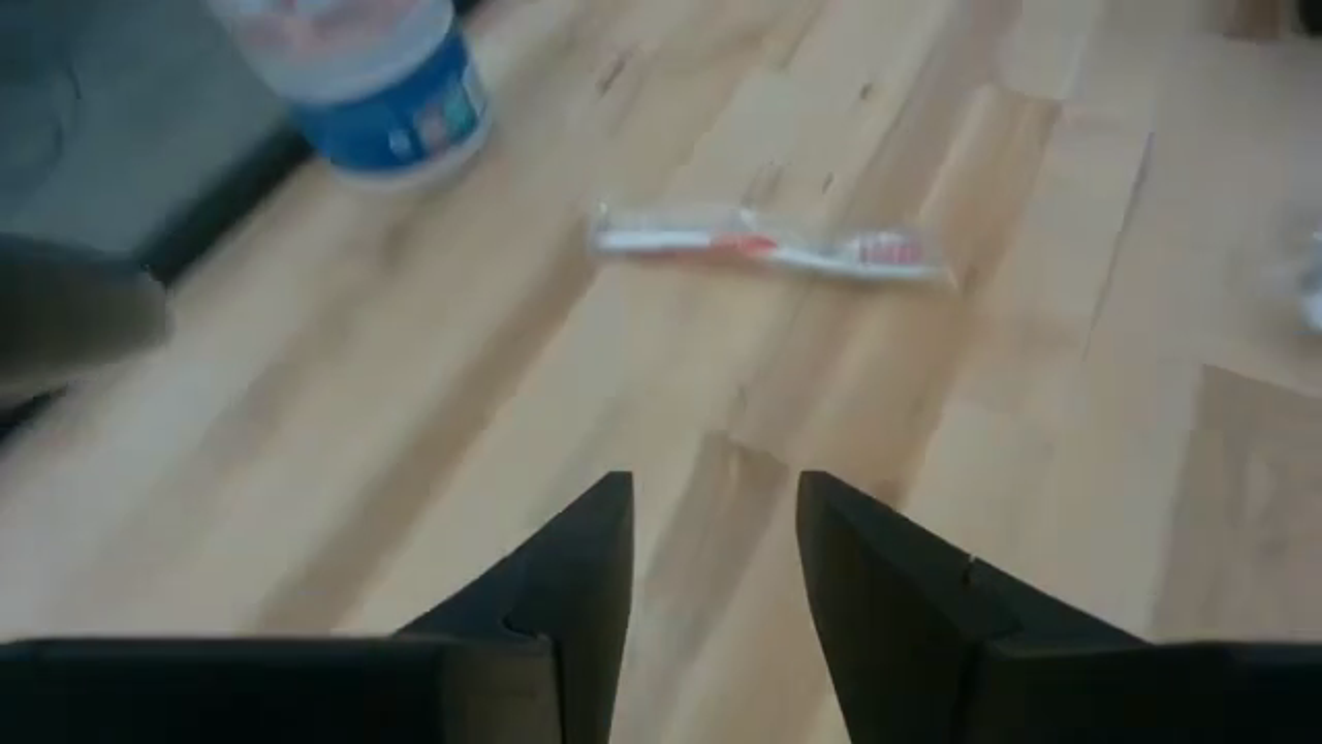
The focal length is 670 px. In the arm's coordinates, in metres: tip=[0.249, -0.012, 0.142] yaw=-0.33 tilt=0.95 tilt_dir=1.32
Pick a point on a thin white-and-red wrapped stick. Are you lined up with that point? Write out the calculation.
Thin white-and-red wrapped stick: at (769, 240)
Going straight down, the gripper lands at: (749, 681)
Gap right in the picture ≈ 0.026 m
Gap up in the picture ≈ 0.211 m
Picture right, in the arm's axes = (cos(yaw), sin(yaw)) = (cos(-0.33), sin(-0.33)) = (0.946, -0.324)
Picture up, in the arm's axes = (-sin(yaw), cos(yaw)) = (0.324, 0.946)
Move = gap right × picture right + gap up × picture up = 0.026 × (0.946, -0.324) + 0.211 × (0.324, 0.946) = (0.093, 0.191) m
Goal = tip + move = (0.249, -0.012) + (0.093, 0.191) = (0.342, 0.179) m
Distance to move = √(0.093² + 0.191²) = 0.212 m
Lined up (within 0.02 m)? 0.212 ≥ 0.02, so no
